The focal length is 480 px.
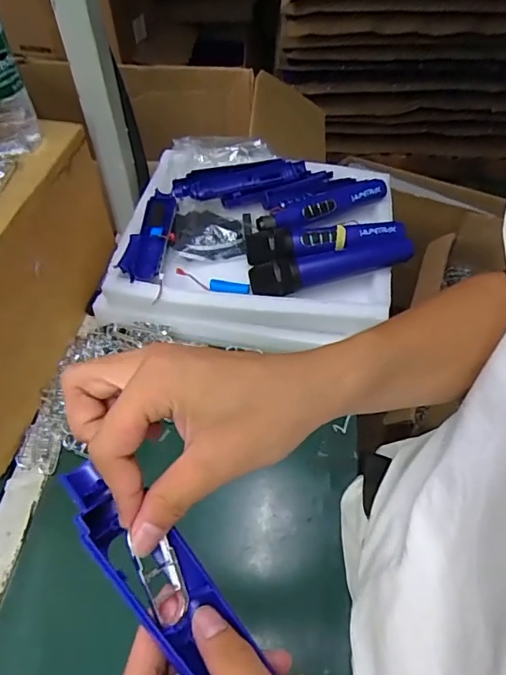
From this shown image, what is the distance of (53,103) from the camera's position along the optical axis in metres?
1.251

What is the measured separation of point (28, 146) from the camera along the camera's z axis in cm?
58.1

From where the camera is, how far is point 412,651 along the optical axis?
304 mm

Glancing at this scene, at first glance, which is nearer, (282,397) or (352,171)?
(282,397)

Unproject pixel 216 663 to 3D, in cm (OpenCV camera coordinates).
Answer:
(-1.6, 14.3, 21.1)

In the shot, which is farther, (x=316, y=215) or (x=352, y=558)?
(x=316, y=215)

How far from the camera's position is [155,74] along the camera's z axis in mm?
1204

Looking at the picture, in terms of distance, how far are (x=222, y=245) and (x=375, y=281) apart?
8.00 inches

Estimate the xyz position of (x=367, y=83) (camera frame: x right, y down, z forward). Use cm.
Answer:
(43.5, -96.5, 181.8)

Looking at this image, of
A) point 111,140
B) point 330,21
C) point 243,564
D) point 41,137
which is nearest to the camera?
point 243,564

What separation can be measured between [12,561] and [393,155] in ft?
6.734

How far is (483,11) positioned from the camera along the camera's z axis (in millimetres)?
1667

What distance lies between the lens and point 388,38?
1.715 m

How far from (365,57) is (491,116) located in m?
0.589

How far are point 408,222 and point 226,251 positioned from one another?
1.793 ft

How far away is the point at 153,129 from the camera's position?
1.427 meters

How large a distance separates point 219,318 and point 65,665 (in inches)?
15.04

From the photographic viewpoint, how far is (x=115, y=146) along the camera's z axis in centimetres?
68.0

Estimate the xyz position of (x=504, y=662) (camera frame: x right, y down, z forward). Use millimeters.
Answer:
(128, 166, 244)

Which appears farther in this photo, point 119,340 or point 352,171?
point 352,171

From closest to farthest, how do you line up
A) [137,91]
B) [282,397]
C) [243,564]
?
[282,397], [243,564], [137,91]

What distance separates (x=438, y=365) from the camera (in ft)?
0.968

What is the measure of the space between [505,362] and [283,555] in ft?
1.057
